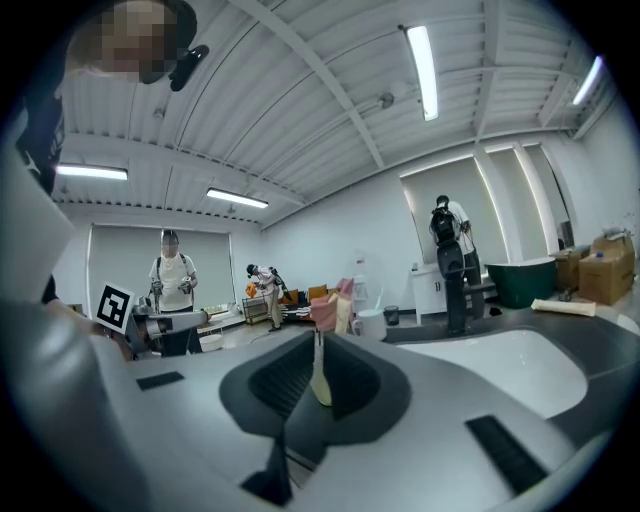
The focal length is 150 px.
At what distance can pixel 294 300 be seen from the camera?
373.6cm

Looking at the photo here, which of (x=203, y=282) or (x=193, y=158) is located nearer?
(x=193, y=158)

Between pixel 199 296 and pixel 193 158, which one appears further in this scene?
pixel 199 296

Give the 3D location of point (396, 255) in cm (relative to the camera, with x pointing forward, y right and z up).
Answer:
(265.6, 140.1, 0.1)

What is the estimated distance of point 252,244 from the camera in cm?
429.2

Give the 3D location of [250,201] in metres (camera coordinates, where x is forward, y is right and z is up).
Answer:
(2.599, -1.339, 1.020)

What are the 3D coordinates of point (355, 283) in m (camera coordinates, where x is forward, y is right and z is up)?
(2.652, 0.609, -0.503)

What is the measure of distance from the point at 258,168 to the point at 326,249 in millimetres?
2175

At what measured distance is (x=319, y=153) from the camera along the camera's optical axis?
2.220 metres

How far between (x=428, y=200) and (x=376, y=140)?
1410 millimetres

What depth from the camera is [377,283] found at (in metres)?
2.845

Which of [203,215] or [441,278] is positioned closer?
[441,278]

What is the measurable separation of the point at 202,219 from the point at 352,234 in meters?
3.691

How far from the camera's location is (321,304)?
2.134 m

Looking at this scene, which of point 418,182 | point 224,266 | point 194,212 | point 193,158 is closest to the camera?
point 193,158

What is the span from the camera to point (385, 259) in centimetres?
276.1

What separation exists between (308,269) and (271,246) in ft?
5.013

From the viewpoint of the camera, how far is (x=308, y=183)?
10.000 ft

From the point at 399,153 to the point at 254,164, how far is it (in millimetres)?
2580

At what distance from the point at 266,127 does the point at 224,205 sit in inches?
90.04

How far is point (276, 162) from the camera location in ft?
7.150

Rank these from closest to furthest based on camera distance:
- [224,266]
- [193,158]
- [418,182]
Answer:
[193,158]
[418,182]
[224,266]

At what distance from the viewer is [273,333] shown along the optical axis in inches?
106.76
